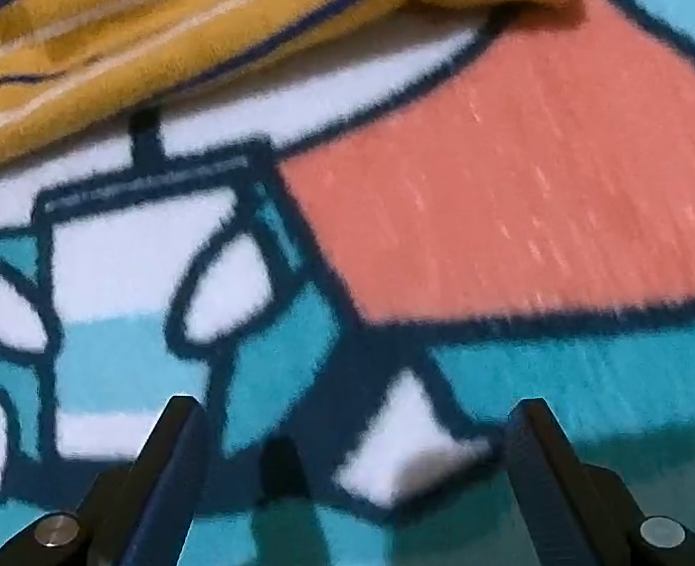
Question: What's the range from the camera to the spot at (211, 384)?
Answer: It's 171 millimetres away.

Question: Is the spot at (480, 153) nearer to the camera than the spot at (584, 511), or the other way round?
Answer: The spot at (584, 511) is nearer.

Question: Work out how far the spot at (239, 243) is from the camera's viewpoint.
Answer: I'd say 183 millimetres.

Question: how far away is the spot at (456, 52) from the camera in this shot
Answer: Approximately 185 millimetres.

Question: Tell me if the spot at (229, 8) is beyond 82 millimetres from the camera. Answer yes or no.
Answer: Yes.

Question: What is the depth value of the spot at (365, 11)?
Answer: Roughly 174 millimetres from the viewpoint.

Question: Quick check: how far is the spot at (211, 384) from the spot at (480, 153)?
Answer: I get 101 millimetres.

